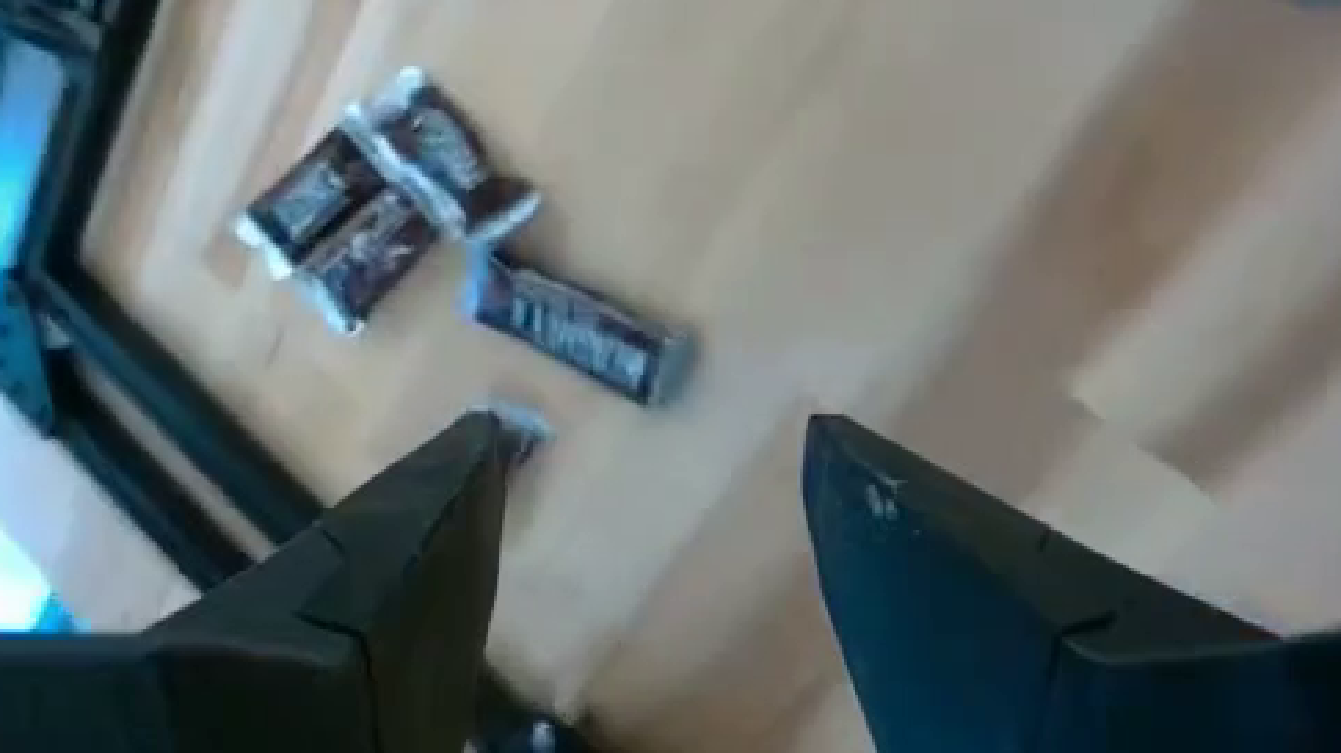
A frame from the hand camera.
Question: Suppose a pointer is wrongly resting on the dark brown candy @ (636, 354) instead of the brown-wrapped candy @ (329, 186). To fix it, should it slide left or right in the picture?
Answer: Left

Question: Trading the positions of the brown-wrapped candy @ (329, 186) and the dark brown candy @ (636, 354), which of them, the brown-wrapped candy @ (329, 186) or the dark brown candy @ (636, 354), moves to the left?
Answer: The dark brown candy

